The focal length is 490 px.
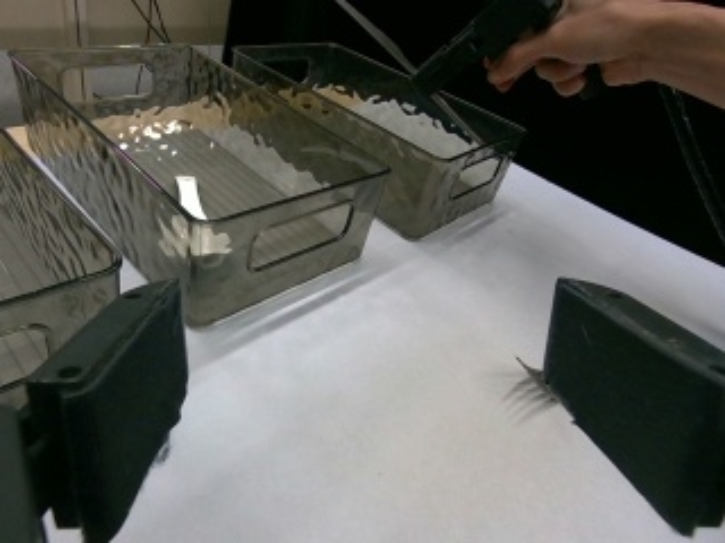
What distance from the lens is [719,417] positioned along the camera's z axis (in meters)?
0.06

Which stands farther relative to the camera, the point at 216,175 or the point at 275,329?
the point at 216,175

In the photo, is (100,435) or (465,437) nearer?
(100,435)

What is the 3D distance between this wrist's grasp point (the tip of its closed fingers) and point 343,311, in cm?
21.5

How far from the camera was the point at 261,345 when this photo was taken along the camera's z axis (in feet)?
0.94

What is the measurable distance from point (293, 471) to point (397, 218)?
24.0 centimetres

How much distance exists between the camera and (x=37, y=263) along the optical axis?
284mm

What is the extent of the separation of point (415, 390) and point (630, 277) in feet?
0.93

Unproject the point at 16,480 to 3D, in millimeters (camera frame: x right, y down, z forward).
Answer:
(-36, 22, 48)

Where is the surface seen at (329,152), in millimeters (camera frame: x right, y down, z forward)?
(-25, -89, 370)

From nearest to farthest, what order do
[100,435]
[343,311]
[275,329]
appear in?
[100,435]
[275,329]
[343,311]

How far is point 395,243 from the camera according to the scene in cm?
40.8

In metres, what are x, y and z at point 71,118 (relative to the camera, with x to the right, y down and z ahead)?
(-0.187, -0.098, 0.301)

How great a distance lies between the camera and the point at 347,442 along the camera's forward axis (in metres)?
0.25

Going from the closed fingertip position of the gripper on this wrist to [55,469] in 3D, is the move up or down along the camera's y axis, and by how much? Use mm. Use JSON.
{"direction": "down", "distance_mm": 19}

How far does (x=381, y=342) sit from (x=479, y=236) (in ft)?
0.60

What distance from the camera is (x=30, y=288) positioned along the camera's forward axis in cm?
27.0

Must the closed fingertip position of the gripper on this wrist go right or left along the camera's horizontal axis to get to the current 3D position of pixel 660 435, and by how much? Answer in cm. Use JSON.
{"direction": "right", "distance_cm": 4.0}

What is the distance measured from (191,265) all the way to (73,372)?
0.20 meters

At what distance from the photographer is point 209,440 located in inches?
9.12

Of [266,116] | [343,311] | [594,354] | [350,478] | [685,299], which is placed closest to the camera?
[594,354]

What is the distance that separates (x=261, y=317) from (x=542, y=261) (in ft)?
0.87

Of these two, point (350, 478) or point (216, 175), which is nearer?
point (350, 478)

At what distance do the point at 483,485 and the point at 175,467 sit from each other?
151mm

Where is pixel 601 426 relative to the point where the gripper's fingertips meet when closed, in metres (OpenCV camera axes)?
(0.038, 0.018, -0.031)

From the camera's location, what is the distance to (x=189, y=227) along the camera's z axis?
0.784 feet

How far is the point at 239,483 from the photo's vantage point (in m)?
0.22
